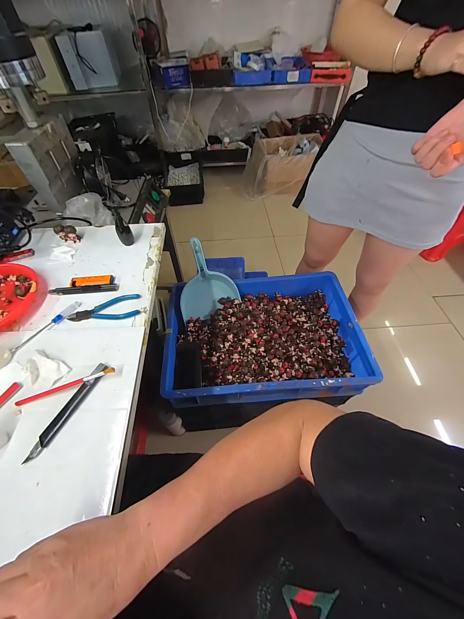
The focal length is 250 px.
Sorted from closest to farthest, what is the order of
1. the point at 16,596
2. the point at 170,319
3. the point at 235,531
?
the point at 16,596 → the point at 235,531 → the point at 170,319

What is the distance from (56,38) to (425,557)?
92.52 inches

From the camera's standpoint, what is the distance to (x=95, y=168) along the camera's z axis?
2.183 feet

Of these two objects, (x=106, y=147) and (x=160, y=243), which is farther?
(x=106, y=147)

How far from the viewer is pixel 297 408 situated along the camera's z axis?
0.999 feet

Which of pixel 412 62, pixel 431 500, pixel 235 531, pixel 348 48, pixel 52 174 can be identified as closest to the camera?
pixel 431 500

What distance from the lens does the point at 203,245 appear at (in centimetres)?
162.6

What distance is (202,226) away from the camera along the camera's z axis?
168.1cm

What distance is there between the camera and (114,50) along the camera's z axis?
174.9cm

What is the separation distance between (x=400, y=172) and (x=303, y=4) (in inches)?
79.93

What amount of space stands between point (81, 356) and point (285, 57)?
8.173 feet

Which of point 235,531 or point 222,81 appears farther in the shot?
point 222,81

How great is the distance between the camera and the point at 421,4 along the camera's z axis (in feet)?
1.43

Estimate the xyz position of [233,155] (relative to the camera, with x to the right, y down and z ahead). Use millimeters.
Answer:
(6, -1320, 2078)

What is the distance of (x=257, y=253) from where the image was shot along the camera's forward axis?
157.6cm

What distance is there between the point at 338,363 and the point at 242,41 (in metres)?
2.41

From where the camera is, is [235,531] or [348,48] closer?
[235,531]

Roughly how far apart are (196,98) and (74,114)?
0.93 m

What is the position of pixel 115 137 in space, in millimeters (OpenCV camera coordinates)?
(-843, -1245, 1725)

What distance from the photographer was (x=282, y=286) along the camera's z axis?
94.5cm

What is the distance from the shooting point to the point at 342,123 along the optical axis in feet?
2.01

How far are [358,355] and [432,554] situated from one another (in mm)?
661

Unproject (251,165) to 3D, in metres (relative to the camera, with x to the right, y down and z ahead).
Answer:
(0.148, -1.160, 1.962)
